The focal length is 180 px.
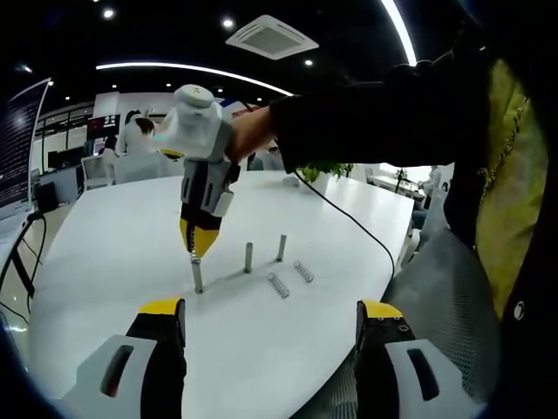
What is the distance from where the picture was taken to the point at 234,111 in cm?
514.2

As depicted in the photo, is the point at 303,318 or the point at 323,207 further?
the point at 323,207

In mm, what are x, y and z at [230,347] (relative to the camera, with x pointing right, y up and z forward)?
(-54, -159, 180)

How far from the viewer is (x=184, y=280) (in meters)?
0.27

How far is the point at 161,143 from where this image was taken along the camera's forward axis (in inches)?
5.83

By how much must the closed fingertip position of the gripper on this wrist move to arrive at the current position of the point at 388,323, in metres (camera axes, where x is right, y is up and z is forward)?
(0.057, 0.002, -0.043)

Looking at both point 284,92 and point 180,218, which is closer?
point 180,218

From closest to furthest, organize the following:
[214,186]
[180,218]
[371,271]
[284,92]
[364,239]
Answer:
[214,186]
[180,218]
[371,271]
[364,239]
[284,92]

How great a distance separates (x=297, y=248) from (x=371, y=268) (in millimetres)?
185

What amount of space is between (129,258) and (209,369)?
10.88 inches

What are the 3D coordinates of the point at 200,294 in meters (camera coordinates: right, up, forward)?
(-0.117, -0.121, 0.254)

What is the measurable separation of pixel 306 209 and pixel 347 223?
17.0cm

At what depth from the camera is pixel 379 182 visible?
3.07 metres

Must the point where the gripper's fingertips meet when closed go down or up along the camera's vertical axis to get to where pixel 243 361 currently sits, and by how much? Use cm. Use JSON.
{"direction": "down", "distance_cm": 10.9}

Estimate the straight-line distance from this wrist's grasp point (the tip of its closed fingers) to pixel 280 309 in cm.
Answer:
15.8

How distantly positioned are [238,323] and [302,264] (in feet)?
0.60

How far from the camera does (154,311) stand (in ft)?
0.26

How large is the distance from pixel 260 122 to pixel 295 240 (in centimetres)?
31.7

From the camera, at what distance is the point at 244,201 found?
27.87 inches

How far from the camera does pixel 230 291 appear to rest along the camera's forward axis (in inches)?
10.79

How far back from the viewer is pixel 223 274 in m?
0.31

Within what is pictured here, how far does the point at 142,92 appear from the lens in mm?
3227

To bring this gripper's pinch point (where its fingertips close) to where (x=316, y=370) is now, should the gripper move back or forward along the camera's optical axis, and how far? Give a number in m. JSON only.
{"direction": "forward", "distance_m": 0.043}

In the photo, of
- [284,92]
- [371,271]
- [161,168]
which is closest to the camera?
[371,271]

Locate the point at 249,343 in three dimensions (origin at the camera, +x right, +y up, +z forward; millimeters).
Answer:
(-32, -158, 191)

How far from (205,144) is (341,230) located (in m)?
0.50
